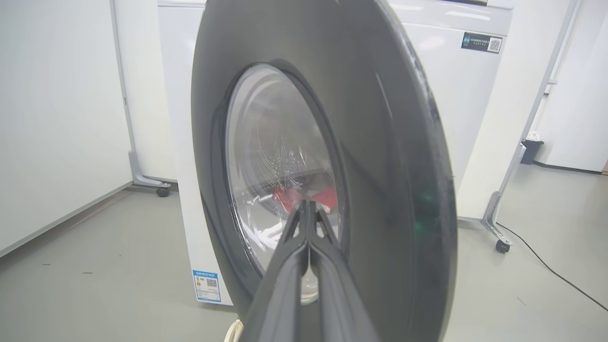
> Range to the spot at (124, 136)? No need to be exact. Use a full sentence.
The distance between the camera and the spot at (124, 136) comes out to 99 cm.
> I want to know how far the spot at (182, 166) is from the spot at (538, 29). No need to be exact. Answer in a sentence.
The Euclidean distance from the spot at (182, 166) to the spot at (538, 29) measures 122 cm.
> Does the camera see the spot at (547, 217) at a greater distance than the spot at (501, 133)? Answer yes or no.
Yes.
> What is the distance between the spot at (501, 133) and the spot at (487, 128), measured point to point? No need to be exact. Reply in plain English.
Straight-line distance, the spot at (501, 133) to the spot at (487, 128): 6 cm.
> Estimate depth: the spot at (149, 139). No need to be exact. Answer in a sentence.
The z-distance from the camera to the spot at (149, 139) is 103 cm.
> Is it the spot at (182, 166) or the spot at (538, 29) that's closer to the camera? Answer in a sentence.
When the spot at (182, 166) and the spot at (538, 29) are compared by distance to the camera, the closer is the spot at (182, 166).
